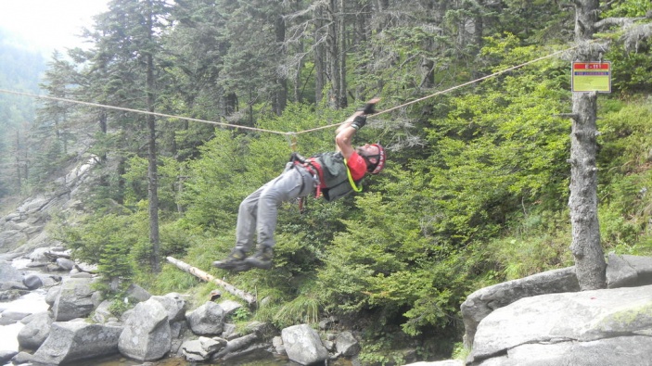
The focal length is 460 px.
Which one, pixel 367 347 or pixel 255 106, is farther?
pixel 255 106

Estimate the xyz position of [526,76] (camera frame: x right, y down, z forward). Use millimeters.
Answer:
(4927, -2623, 11258)

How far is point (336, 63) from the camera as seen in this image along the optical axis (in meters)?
17.9

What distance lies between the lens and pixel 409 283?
1016 centimetres

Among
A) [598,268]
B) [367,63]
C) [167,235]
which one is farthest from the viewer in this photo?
[167,235]

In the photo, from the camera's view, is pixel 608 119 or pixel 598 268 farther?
pixel 608 119

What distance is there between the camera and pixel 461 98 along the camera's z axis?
1241cm

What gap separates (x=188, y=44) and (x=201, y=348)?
17.7 metres

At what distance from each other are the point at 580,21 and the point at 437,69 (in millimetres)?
8897

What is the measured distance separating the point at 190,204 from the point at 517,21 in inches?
625

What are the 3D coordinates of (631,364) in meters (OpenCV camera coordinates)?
(3.49, 2.08, 5.23)

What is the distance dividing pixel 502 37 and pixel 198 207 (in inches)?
510

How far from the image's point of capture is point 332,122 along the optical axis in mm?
15133

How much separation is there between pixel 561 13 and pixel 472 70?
8.97ft

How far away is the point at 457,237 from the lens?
1118 centimetres

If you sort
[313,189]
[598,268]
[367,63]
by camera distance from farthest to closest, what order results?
[367,63]
[598,268]
[313,189]

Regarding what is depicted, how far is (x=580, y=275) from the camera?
711 centimetres

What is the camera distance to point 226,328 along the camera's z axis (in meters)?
13.5

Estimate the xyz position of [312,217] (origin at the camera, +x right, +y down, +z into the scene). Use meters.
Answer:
(-0.43, 1.07, 14.21)

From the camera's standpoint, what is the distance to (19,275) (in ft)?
74.9

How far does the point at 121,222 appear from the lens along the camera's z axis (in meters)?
18.7

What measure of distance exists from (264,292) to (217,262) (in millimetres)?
9255

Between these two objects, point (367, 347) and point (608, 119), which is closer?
point (608, 119)
